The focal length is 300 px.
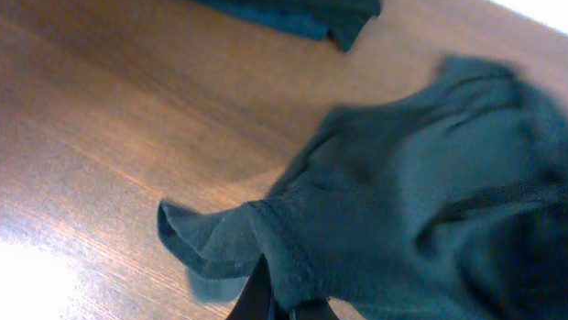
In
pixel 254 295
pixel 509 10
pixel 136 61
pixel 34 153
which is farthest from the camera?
pixel 509 10

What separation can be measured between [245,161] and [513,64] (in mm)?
430

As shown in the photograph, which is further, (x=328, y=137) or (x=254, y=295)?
(x=328, y=137)

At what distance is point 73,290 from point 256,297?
31.1cm

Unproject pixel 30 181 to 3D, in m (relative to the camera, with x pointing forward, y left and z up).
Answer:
(0.314, 0.269, -0.022)

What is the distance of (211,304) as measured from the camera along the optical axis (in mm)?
293

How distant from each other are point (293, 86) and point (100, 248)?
0.29m

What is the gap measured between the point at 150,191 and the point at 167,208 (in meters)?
0.03

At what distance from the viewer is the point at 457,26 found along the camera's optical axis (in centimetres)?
45.9

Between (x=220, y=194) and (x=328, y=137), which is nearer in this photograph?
(x=220, y=194)

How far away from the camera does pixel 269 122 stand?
14.48 inches

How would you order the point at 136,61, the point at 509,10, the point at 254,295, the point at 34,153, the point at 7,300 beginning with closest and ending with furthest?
the point at 254,295
the point at 7,300
the point at 34,153
the point at 136,61
the point at 509,10

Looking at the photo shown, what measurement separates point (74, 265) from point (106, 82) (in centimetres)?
21.1

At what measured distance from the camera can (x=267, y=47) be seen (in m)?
0.41

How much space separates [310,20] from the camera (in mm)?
390

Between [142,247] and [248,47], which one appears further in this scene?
[248,47]

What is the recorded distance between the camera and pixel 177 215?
1.042ft

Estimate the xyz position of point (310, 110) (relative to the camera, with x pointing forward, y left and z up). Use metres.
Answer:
(0.380, -0.033, 0.063)

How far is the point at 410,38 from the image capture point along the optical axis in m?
0.44

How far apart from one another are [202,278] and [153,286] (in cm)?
4.7

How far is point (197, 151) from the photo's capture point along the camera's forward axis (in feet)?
1.13

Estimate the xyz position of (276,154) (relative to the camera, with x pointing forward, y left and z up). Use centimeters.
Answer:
(35.4, 0.9, 0.6)

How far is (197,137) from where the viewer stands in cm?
35.1
